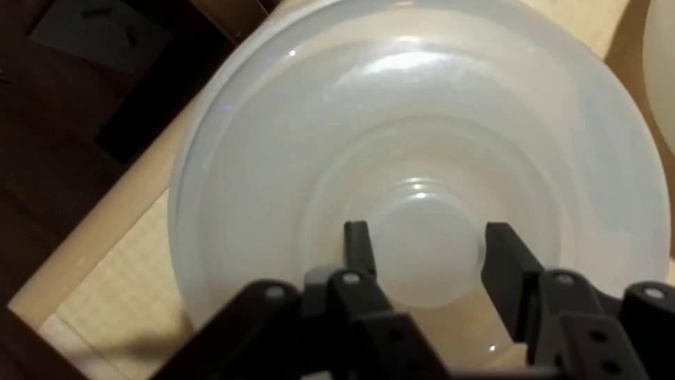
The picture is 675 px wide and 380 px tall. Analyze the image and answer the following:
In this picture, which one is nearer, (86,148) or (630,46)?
(630,46)

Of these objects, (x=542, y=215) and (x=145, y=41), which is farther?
(x=145, y=41)

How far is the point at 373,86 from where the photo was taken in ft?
0.590

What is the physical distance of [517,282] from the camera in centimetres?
13.6

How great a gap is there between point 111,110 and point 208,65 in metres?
0.219

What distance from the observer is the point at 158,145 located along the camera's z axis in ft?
0.903

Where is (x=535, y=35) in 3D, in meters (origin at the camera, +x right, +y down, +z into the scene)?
(0.068, -0.053, 0.177)

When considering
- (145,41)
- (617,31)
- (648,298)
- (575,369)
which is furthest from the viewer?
(145,41)

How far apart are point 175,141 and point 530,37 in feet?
0.600

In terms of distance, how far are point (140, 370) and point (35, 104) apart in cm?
92.4

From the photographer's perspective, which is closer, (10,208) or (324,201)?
(324,201)

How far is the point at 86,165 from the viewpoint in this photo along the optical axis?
1.025 meters

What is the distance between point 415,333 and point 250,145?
0.353ft

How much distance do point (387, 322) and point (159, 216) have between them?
0.667 feet

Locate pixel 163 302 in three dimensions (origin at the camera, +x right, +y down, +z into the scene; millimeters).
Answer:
(-95, 62, 277)

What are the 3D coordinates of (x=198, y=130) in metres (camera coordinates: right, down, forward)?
(-0.049, -0.021, 0.181)

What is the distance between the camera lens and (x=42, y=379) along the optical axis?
42.05 inches

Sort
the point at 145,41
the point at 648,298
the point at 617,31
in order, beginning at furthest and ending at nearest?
the point at 145,41 → the point at 617,31 → the point at 648,298

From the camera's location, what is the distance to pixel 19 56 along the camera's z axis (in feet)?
3.309

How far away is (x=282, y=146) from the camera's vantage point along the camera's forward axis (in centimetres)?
18.5

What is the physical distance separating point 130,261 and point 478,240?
187mm

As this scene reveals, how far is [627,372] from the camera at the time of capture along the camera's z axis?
0.086 m

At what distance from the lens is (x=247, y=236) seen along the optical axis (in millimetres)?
190
